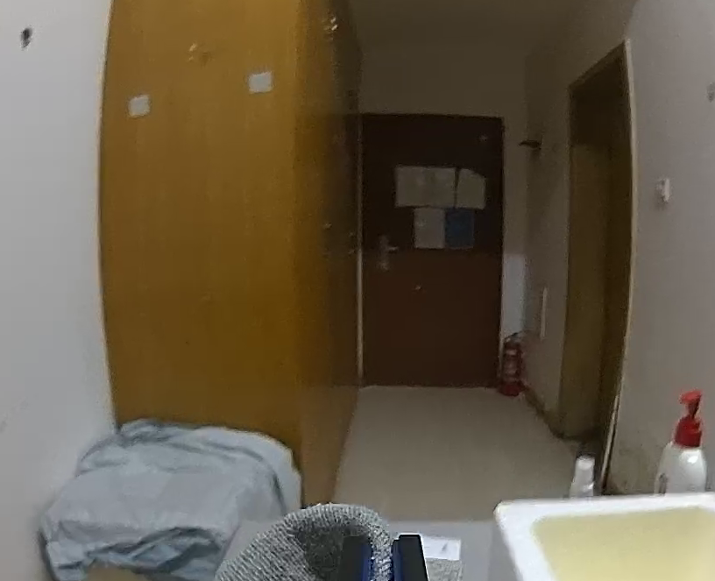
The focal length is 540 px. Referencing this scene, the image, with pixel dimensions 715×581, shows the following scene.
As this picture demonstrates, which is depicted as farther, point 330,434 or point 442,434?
point 442,434

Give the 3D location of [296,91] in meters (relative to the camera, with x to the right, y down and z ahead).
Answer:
(-0.168, -0.558, 1.424)

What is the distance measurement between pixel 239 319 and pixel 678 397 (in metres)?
1.466

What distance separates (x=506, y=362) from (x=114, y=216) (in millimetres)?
3052

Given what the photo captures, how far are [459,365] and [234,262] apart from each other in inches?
112.38

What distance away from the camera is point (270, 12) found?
1.399m

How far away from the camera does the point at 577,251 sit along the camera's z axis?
279.8 cm

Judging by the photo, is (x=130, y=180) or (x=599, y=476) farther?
(x=599, y=476)

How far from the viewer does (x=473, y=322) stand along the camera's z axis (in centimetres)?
398.0

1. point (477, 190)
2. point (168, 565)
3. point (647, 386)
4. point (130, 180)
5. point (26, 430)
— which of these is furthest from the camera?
point (477, 190)

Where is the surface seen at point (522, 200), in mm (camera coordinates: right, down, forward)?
(1209, -709, 3879)

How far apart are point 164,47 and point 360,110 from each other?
2.640 metres

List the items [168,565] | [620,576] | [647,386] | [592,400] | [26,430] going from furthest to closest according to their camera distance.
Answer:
[592,400] → [647,386] → [26,430] → [168,565] → [620,576]

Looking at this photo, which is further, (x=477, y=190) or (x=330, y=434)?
(x=477, y=190)

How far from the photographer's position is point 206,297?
4.848 ft

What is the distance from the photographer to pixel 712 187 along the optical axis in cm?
144.4

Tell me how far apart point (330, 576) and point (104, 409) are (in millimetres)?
1561

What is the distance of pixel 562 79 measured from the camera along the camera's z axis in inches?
115.01

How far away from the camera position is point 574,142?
2762mm

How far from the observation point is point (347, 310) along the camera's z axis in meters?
3.123

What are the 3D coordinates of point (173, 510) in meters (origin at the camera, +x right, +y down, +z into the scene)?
(-0.417, 0.469, 1.075)

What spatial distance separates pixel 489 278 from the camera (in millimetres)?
3948

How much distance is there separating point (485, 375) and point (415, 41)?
8.524 ft
